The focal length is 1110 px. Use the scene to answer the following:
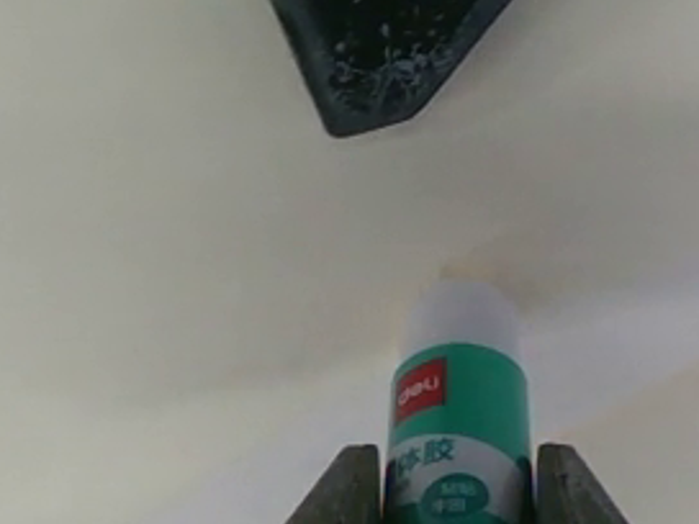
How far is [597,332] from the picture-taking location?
18.0 centimetres

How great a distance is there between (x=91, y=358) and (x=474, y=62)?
7.0 centimetres

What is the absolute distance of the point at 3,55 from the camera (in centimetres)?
14.6

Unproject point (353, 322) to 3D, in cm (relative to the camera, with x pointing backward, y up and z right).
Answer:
(-17.1, -0.9, 0.1)

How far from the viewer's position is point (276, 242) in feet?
0.54

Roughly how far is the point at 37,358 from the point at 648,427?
101 millimetres

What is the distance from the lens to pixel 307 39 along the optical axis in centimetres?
12.9

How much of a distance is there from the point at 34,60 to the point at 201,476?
2.71 inches

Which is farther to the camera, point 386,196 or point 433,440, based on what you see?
point 386,196

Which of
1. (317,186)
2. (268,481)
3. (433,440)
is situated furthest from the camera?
(268,481)

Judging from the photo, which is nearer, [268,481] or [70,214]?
[70,214]

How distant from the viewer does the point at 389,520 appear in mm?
133

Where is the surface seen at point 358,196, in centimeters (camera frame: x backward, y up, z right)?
(-16.3, 0.9, 0.2)

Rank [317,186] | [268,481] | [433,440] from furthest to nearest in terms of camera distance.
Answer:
[268,481] > [317,186] > [433,440]

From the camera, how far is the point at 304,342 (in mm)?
171

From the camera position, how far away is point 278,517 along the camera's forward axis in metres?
0.18

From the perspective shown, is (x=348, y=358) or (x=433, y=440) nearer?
(x=433, y=440)

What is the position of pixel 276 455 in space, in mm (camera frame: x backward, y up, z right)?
(-179, -31, -11)

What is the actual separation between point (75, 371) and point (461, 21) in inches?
3.04

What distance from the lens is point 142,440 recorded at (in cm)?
17.4

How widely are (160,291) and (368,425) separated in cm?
4.0

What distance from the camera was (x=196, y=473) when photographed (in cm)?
17.8

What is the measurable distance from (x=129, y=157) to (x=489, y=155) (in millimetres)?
50
